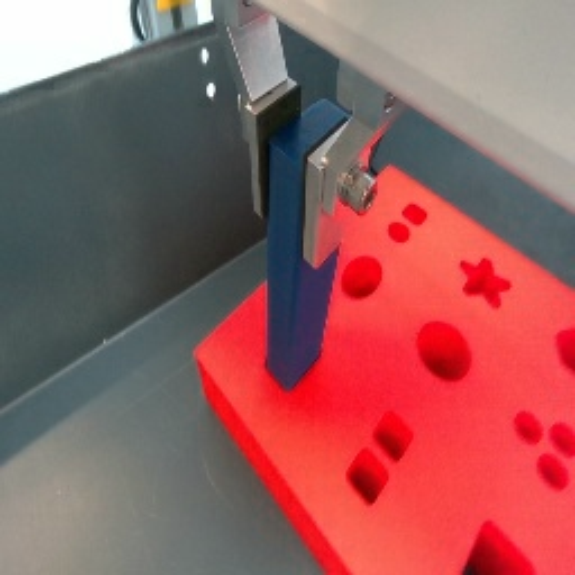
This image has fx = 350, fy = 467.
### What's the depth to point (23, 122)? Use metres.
0.213 metres

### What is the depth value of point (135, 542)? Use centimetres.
21.9 centimetres

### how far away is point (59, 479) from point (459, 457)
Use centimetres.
25.7 centimetres

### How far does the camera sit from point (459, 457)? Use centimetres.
19.8 centimetres

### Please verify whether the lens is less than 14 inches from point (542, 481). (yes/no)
yes

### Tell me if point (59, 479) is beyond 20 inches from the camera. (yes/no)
no

